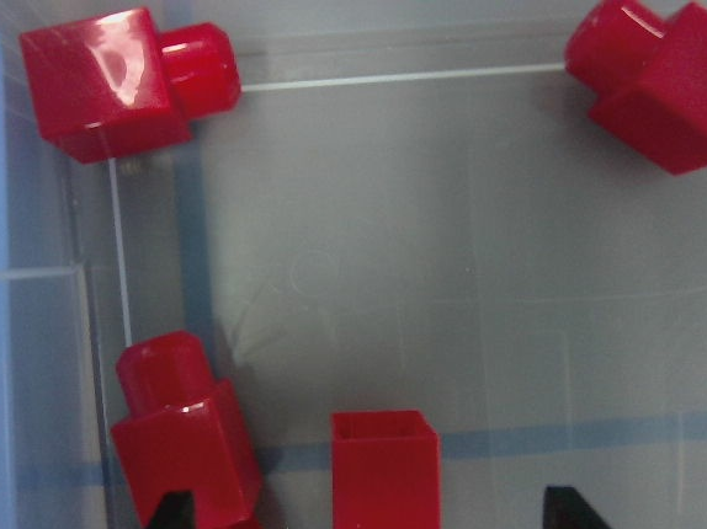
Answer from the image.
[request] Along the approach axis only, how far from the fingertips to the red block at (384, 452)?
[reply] around 6 millimeters
